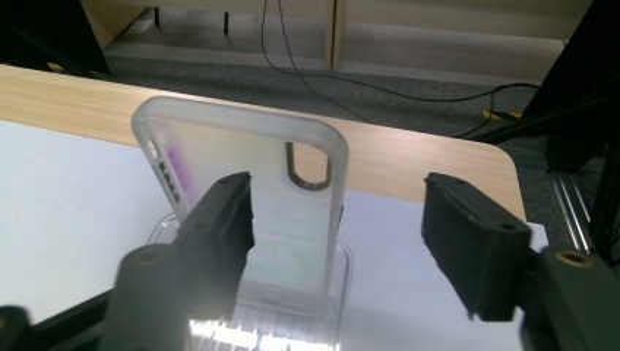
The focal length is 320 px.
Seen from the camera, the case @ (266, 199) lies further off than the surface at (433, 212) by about 4 cm.
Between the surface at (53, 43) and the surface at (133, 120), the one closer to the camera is the surface at (133, 120).
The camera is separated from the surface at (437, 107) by 138 cm.
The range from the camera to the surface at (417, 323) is 20 cm.
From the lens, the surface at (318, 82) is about 147 cm away.
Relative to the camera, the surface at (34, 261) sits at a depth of 22 cm.
